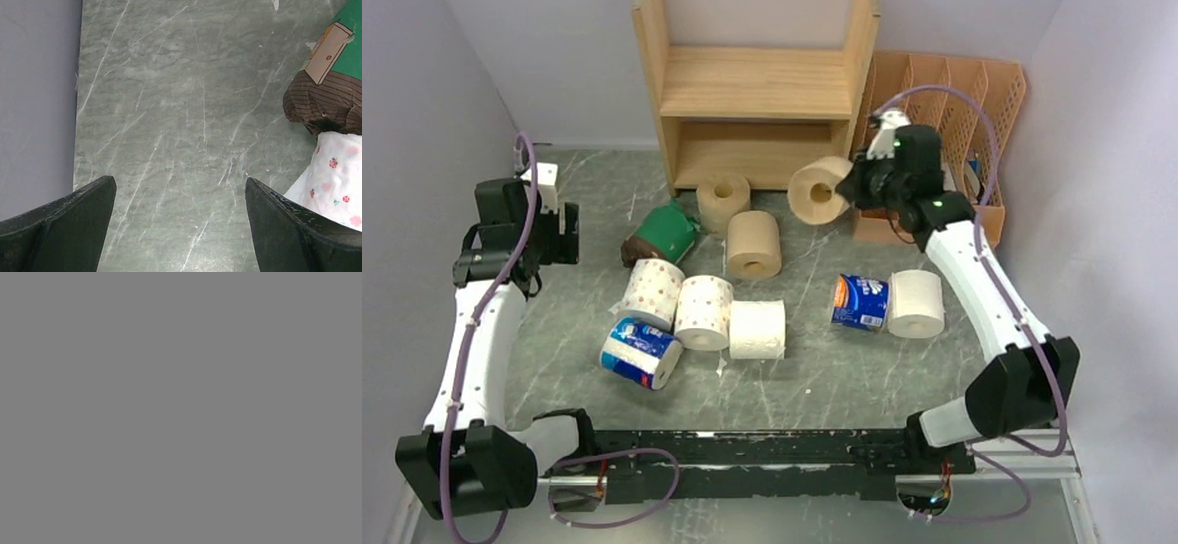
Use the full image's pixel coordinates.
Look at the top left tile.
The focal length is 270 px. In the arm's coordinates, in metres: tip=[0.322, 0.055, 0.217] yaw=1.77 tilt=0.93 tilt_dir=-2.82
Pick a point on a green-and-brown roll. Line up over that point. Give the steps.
Green-and-brown roll: at (361, 61)
Spot straight below the gripper: (218, 173)
Gap right in the image ~ 0.133 m
Gap up in the image ~ 0.103 m
Image right, in the arm's axes = (cos(yaw), sin(yaw)) = (cos(1.77), sin(1.77)) = (-0.198, 0.980)
Image up, in the arm's axes = (-sin(yaw), cos(yaw)) = (-0.980, -0.198)
Move = gap right * image right + gap up * image up = 0.133 * (-0.198, 0.980) + 0.103 * (-0.980, -0.198) = (-0.127, 0.110) m
New position = tip + move = (0.322, 0.055) + (-0.127, 0.110) = (0.195, 0.165) m
Distance to move = sqrt((-0.127)**2 + 0.110**2) = 0.168 m
Lined up before moving (within 0.02 m)? 0.168 >= 0.02, so no
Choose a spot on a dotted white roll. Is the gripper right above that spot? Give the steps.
Dotted white roll: at (361, 190)
Spot straight below the gripper: (218, 173)
Gap right in the image ~ 0.131 m
Gap up in the image ~ -0.011 m
Image right, in the arm's axes = (cos(yaw), sin(yaw)) = (cos(1.77), sin(1.77)) = (-0.198, 0.980)
Image up, in the arm's axes = (-sin(yaw), cos(yaw)) = (-0.980, -0.198)
Move = gap right * image right + gap up * image up = 0.131 * (-0.198, 0.980) + (-0.011) * (-0.980, -0.198) = (-0.015, 0.131) m
New position = tip + move = (0.322, 0.055) + (-0.015, 0.131) = (0.307, 0.186) m
Distance to move = sqrt((-0.015)**2 + 0.131**2) = 0.132 m
Lined up (within 0.02 m)? 0.132 >= 0.02, so no
